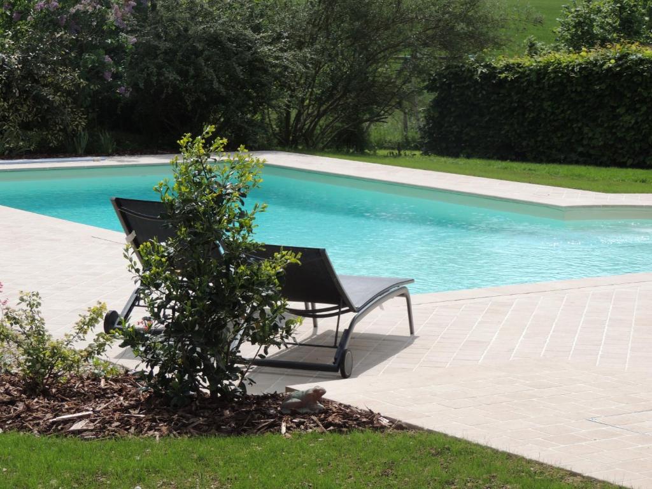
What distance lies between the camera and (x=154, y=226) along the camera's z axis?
548 centimetres

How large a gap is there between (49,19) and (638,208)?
13276mm

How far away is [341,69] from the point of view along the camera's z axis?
20.3 m

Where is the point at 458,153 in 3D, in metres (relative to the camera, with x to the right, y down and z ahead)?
(3.14, -2.15, 19.75)

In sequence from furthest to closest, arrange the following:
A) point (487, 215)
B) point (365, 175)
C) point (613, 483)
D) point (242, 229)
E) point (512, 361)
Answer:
point (365, 175) → point (487, 215) → point (512, 361) → point (242, 229) → point (613, 483)

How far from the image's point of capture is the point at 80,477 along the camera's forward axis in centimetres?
319

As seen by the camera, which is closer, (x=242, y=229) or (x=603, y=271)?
(x=242, y=229)

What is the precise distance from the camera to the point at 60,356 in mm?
4234

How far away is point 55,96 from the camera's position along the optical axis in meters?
17.6

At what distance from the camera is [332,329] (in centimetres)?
608

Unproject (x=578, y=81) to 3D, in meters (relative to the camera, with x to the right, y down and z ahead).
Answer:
(5.12, -3.30, 16.92)

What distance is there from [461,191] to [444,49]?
8.62 m

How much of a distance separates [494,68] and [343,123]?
14.3 feet

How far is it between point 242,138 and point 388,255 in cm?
1042

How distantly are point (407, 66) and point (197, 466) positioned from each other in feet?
58.8

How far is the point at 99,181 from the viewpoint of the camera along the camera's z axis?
1617 cm

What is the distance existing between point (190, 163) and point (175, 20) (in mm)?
15587

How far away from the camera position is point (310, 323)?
6.27m

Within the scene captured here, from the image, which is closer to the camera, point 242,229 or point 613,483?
point 613,483

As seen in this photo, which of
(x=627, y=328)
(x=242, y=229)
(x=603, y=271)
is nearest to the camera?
(x=242, y=229)

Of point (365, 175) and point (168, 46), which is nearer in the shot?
point (365, 175)

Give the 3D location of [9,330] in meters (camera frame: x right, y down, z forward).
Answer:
(-1.64, 0.44, 4.32)

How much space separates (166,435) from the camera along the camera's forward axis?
3.66m
